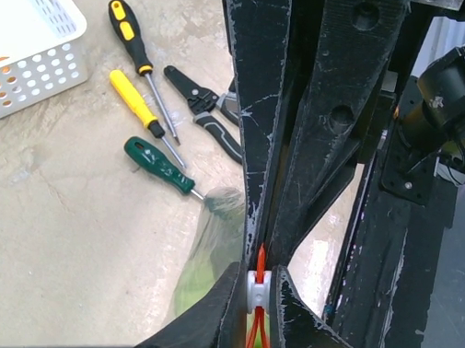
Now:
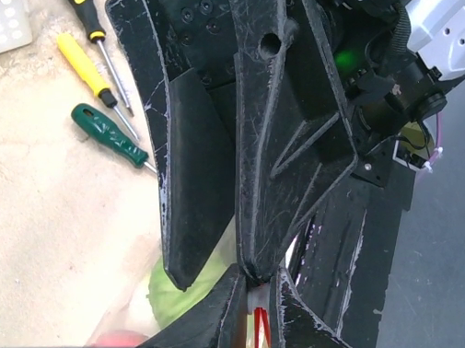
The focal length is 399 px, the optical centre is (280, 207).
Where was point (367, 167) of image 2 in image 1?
[408, 185]
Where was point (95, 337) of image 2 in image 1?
out of view
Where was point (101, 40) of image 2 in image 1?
[149, 73]
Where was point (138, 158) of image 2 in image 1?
[186, 187]
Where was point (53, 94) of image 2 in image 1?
[108, 127]
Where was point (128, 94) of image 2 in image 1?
[175, 123]
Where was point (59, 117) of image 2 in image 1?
[113, 149]
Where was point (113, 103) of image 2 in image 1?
[161, 134]
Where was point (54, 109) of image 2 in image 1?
[109, 142]
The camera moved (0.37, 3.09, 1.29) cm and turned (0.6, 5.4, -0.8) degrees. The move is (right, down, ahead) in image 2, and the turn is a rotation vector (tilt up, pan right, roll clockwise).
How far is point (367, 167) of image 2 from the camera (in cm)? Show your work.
Same point in image 1: (408, 185)
Lens distortion: small
Corrected for the turn = (408, 185) rotated by (-0.6, -5.4, 0.8) degrees = (368, 191)
Shift in y = 191 - 167 = 24 px
Pixels from centre = 191 - 207 = -16 px
Depth = (focal length × move down - pixels from centre × move ahead) / shift = (399 × 3.09 - (-16) × 1.29) / 24 = (1232.91 - (-20.64)) / 24 = 1253.55 / 24 = 52.2 cm
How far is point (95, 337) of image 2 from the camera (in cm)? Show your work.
Same point in image 1: out of view, so can't triangulate
Estimated depth ≈ 36.6 cm
